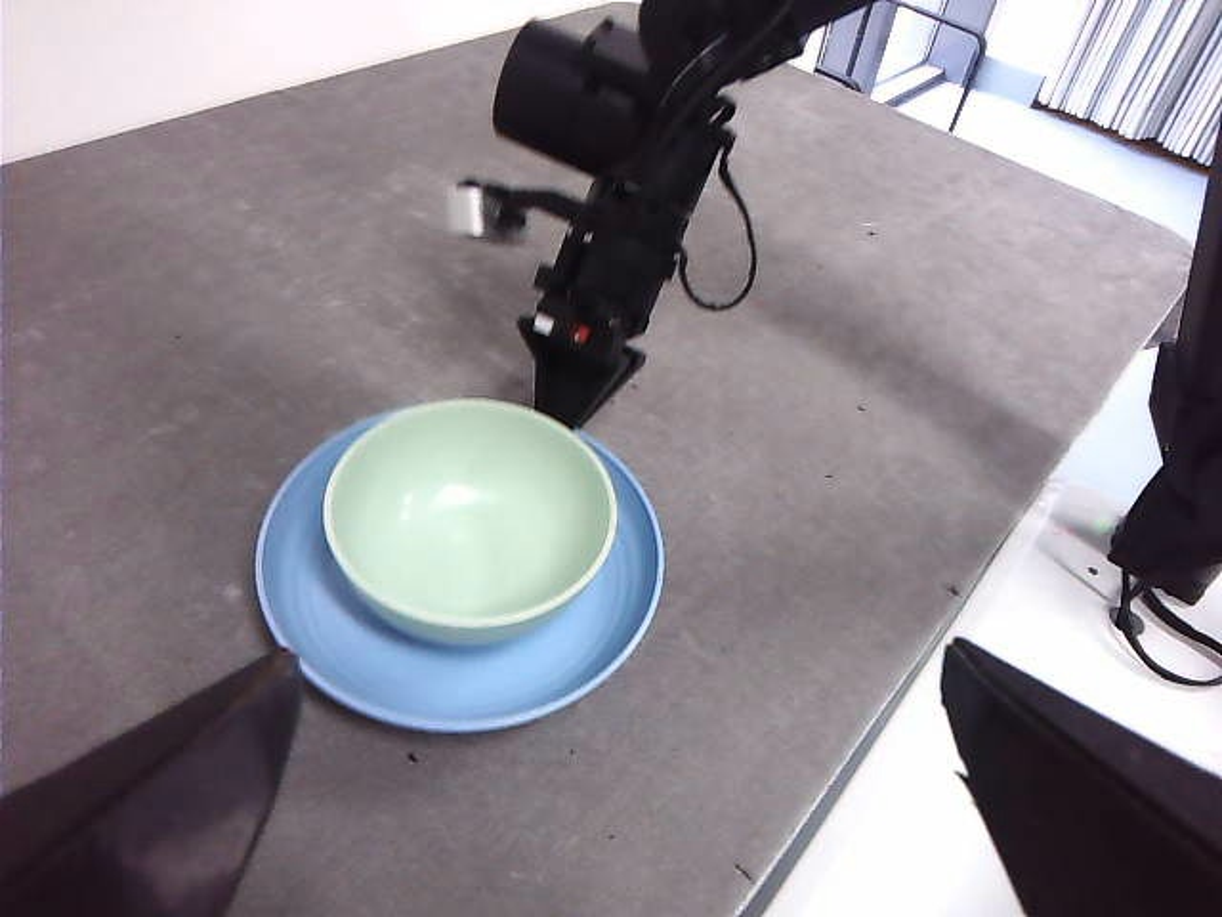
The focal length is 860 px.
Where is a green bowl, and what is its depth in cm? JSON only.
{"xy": [468, 511], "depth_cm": 48.9}
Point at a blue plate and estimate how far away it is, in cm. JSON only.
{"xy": [396, 679], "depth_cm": 42.5}
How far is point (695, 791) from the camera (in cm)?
41.1
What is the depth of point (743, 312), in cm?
70.0
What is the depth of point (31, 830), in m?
0.08
